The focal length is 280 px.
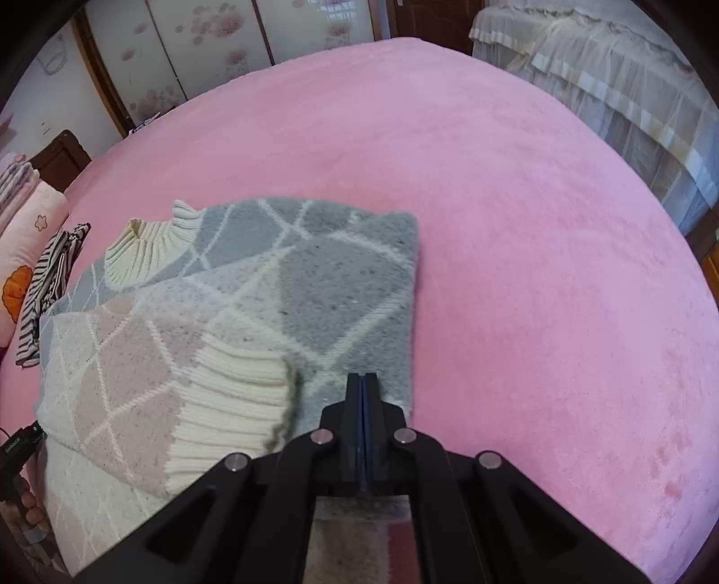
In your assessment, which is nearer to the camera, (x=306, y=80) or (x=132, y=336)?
(x=132, y=336)

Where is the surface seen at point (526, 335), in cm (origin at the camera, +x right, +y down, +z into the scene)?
(9.0, 1.5, 12.9)

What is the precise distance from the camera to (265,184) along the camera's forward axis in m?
0.234

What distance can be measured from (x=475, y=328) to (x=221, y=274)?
0.539 ft

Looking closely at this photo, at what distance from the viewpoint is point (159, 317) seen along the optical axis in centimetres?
16.1

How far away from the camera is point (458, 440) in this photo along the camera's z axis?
0.113 m

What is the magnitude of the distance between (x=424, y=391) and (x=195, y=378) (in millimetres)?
125

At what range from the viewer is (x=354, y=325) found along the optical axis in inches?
5.44

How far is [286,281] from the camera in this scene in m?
0.158

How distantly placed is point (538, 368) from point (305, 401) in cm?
12.0

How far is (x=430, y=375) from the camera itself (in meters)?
0.130

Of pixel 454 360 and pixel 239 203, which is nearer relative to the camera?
pixel 454 360

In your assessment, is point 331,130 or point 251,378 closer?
point 251,378

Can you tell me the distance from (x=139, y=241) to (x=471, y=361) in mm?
335

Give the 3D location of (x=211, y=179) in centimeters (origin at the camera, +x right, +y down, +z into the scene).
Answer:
(-18.1, -15.7, 27.3)

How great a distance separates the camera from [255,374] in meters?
0.131

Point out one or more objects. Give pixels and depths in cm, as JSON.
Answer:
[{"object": "ribbed cream cuff", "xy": [234, 404], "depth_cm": 12.5}, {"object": "pink bed", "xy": [517, 225], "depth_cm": 16.2}, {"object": "grey diamond-pattern sweater", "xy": [252, 315], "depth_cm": 15.3}]

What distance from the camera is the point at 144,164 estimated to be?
443 mm
